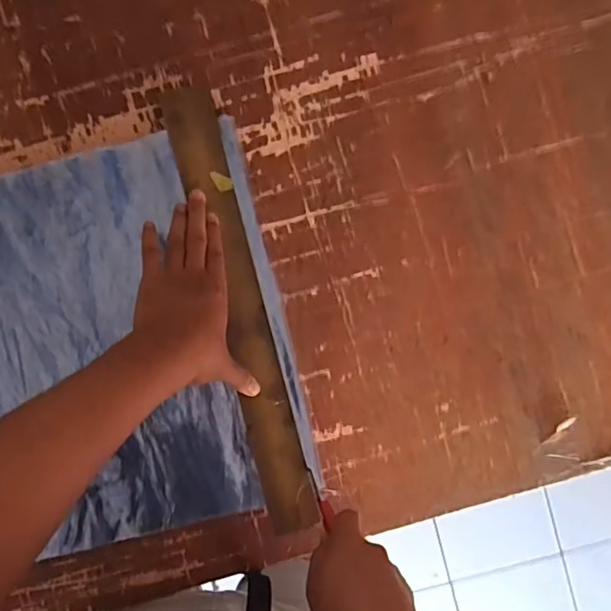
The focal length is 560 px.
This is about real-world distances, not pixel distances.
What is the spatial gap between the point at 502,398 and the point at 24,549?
48.1 cm

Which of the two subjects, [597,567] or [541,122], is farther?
[597,567]

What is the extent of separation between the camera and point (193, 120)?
0.547 m

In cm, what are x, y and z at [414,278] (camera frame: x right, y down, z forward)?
(10.9, -2.5, 59.5)

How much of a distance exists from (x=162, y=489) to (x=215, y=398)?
107 mm

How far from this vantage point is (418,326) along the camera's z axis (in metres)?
0.593

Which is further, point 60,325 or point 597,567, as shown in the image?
point 597,567

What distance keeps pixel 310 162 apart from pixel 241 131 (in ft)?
0.249

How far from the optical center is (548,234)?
61.2 centimetres

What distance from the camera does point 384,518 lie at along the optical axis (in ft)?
1.893

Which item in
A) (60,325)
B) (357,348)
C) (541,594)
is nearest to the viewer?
(60,325)

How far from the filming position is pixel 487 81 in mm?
615

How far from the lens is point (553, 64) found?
24.43 inches

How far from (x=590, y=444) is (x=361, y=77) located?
1.466 feet

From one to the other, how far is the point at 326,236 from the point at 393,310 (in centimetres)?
10.3

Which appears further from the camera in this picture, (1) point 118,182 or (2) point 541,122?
(2) point 541,122

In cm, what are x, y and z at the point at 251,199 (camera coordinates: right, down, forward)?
(-5.7, -10.4, 56.8)

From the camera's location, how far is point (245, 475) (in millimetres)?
538

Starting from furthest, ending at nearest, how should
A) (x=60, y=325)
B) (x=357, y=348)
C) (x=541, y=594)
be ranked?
(x=541, y=594) > (x=357, y=348) > (x=60, y=325)

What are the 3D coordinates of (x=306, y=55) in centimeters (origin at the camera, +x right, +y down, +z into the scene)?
(-0.3, -24.9, 59.4)

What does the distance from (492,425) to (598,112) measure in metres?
0.337

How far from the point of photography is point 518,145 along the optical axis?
2.001 feet

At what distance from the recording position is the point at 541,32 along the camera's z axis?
622mm
